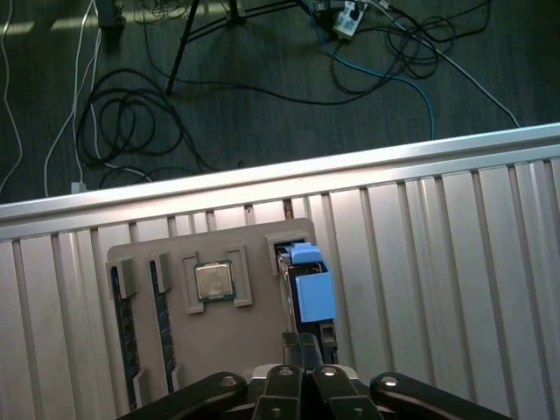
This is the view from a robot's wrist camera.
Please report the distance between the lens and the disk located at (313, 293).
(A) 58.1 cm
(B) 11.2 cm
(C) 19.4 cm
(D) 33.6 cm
C

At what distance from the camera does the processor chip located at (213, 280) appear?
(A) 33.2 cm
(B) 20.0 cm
A

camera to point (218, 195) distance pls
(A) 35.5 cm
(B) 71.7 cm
A

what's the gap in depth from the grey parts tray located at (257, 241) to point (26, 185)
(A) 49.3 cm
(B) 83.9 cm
B

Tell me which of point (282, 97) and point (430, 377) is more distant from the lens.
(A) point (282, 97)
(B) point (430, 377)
A

